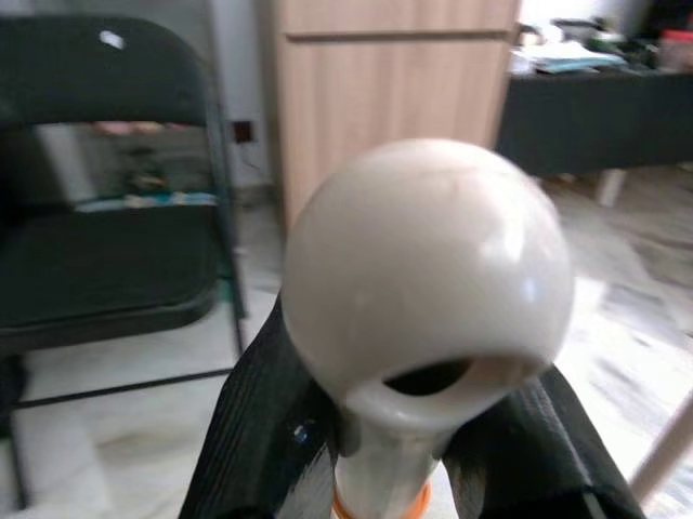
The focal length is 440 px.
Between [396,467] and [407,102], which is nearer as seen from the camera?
[396,467]

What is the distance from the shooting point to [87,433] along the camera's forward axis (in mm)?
881

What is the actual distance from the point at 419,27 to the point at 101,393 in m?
0.99

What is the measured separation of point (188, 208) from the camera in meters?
0.88

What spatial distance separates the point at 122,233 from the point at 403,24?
71.9 cm

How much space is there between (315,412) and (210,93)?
84.0 centimetres

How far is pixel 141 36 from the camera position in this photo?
78.3 cm

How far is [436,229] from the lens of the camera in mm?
54

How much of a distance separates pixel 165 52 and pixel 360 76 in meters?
0.41

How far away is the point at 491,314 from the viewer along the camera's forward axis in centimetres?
5.5

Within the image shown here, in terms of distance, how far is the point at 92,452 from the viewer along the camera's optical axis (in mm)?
854

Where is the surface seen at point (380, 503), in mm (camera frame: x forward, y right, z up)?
(94, 6, -53)

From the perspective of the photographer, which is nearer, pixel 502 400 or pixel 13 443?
pixel 502 400

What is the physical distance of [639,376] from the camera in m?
1.05

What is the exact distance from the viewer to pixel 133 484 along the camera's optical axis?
2.664 ft

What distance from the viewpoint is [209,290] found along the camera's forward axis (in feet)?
2.32

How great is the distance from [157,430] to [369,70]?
891 mm

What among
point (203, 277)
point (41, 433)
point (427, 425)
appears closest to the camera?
point (427, 425)

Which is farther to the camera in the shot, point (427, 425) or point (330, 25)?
point (330, 25)

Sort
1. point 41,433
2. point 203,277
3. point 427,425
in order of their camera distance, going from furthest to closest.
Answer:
point 41,433 > point 203,277 > point 427,425

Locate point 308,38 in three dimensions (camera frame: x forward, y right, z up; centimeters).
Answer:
(91.9, -9.2, 46.0)

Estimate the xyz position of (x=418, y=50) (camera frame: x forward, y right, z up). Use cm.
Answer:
(98.8, 15.0, 46.7)

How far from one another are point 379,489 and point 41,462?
102.1 centimetres
